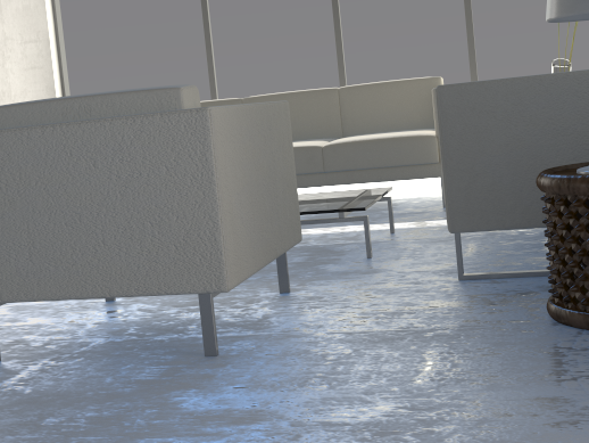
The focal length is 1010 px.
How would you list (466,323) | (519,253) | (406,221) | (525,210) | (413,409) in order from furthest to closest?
(406,221) > (519,253) > (525,210) > (466,323) > (413,409)

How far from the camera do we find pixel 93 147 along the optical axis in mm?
2404

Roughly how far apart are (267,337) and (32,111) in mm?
827

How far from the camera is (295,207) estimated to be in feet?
10.1

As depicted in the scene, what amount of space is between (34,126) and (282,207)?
2.62 ft

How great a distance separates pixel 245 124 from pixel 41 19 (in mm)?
5824

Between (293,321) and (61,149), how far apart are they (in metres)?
0.78

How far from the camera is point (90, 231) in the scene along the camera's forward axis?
2435mm

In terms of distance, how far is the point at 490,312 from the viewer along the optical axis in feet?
8.64

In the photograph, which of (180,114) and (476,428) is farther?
(180,114)

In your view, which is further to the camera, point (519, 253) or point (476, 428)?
point (519, 253)

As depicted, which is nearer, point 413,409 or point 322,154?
point 413,409

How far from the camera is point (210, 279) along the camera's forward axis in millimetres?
2383

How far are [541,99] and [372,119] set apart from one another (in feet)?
9.02

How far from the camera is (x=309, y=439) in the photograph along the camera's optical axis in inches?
69.8

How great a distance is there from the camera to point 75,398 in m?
2.16

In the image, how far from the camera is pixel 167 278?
241 cm

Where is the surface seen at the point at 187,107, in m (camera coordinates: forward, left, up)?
(2.43, 0.26, 0.28)

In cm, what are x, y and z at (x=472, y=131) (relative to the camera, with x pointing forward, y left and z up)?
(298, -52, 26)

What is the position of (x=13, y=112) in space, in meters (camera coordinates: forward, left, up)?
(2.51, 0.72, 0.28)

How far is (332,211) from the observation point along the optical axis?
12.0 ft

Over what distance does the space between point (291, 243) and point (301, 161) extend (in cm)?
219

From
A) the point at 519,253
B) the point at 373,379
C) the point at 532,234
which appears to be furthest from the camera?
the point at 532,234
